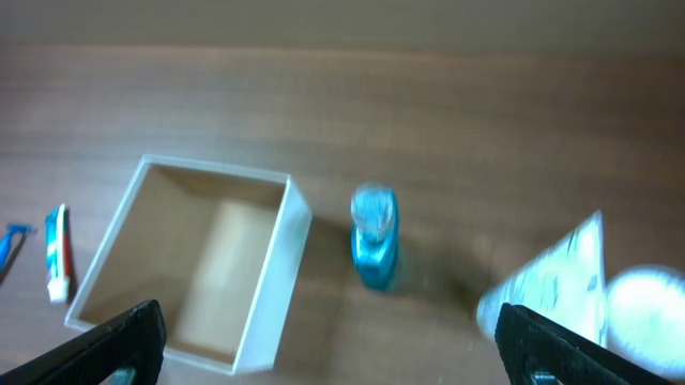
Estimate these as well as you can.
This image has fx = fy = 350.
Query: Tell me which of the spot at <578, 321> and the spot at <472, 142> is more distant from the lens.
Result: spot at <472, 142>
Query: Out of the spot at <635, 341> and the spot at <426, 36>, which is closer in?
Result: spot at <635, 341>
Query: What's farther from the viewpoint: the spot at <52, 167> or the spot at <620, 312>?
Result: spot at <52, 167>
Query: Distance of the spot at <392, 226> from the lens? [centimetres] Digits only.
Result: 26.8
